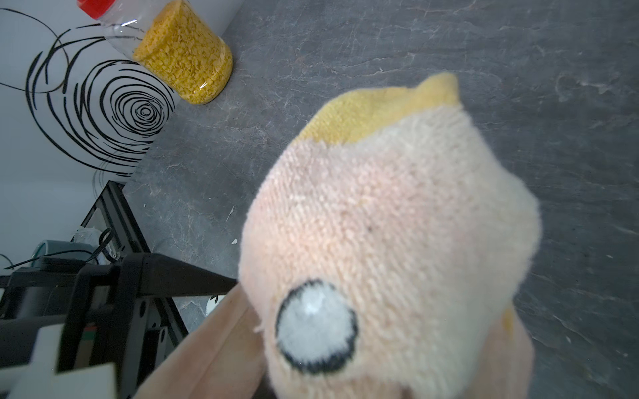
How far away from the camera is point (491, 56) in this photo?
0.793ft

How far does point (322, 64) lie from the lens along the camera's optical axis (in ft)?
1.14

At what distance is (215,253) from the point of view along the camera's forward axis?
0.34 m

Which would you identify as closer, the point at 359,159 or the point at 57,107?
the point at 359,159

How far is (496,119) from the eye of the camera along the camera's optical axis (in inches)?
8.81

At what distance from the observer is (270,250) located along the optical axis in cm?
6.3

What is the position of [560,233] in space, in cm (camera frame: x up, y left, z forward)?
(-2.7, -20.2, 18.2)

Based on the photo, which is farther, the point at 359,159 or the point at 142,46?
the point at 142,46

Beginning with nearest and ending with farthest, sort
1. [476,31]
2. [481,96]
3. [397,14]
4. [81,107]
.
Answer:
1. [481,96]
2. [476,31]
3. [397,14]
4. [81,107]

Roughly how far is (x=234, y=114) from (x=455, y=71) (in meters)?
0.34

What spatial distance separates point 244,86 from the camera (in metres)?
0.42

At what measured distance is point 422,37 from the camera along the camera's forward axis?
0.28m

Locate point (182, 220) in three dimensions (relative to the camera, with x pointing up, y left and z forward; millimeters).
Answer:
(-37, 231, 395)

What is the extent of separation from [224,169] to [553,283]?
0.41 m

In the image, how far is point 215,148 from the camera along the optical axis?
16.11 inches

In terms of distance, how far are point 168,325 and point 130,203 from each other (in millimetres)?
290

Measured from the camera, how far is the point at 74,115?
0.46m

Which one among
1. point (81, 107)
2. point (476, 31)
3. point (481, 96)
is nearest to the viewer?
point (481, 96)

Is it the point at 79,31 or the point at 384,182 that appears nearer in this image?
the point at 384,182

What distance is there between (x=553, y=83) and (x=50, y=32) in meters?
0.73

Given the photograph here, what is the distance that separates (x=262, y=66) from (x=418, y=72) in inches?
10.79

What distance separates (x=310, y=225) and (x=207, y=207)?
363 millimetres

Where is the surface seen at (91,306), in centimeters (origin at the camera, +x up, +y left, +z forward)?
(-4.9, 10.9, 10.9)
